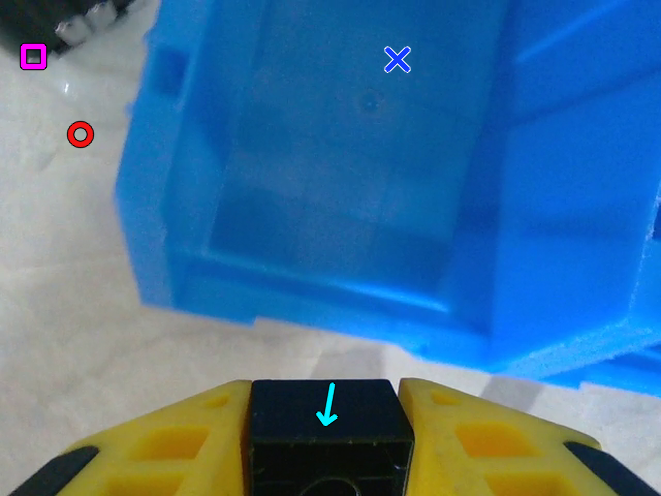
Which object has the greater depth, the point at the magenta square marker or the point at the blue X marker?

point at the blue X marker

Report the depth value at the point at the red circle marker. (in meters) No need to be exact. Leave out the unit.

0.19

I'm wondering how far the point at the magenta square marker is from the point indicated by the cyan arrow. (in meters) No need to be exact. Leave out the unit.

0.18

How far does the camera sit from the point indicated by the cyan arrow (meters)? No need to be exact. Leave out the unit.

0.08

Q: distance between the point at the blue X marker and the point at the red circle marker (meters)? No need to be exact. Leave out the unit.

0.16

